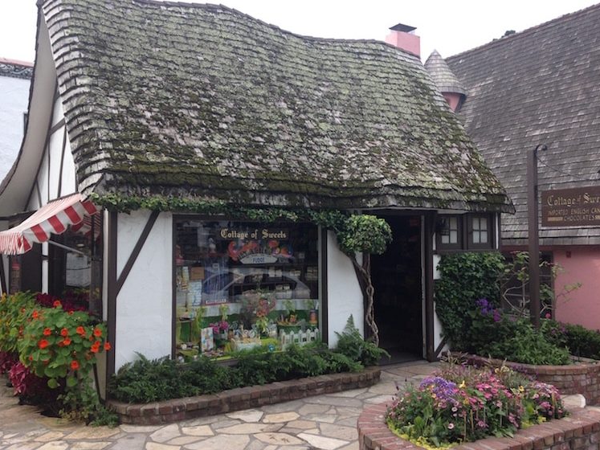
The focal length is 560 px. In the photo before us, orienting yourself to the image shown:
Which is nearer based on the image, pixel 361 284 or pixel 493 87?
pixel 361 284

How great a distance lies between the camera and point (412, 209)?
30.1ft

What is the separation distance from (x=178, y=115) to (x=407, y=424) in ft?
16.9

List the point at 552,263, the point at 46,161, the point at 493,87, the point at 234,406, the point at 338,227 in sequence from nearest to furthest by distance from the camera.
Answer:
the point at 234,406
the point at 338,227
the point at 46,161
the point at 552,263
the point at 493,87

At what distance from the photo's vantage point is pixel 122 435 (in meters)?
5.95

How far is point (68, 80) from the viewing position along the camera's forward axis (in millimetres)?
7483

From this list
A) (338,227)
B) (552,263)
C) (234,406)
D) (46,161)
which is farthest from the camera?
(552,263)

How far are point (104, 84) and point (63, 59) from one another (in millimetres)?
706

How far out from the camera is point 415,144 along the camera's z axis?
33.1 feet

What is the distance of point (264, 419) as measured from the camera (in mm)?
6575

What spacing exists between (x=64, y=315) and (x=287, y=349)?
3023mm

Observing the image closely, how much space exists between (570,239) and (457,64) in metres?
9.35

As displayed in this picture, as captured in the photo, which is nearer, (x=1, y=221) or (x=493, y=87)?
(x=1, y=221)

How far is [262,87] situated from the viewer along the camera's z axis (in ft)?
30.7

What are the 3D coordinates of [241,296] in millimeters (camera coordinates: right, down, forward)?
(-825, 1000, 7930)

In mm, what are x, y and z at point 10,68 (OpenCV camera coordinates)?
(-8711, -4706, 16920)

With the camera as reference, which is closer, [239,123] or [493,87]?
[239,123]

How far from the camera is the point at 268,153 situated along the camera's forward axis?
819cm

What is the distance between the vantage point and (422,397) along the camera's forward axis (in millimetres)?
5002

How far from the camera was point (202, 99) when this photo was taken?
842 centimetres

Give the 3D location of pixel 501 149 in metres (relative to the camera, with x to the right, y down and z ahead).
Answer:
(4.97, -1.87, 13.97)

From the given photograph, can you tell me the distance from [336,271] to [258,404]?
2355 mm

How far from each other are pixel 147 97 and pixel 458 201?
509 centimetres
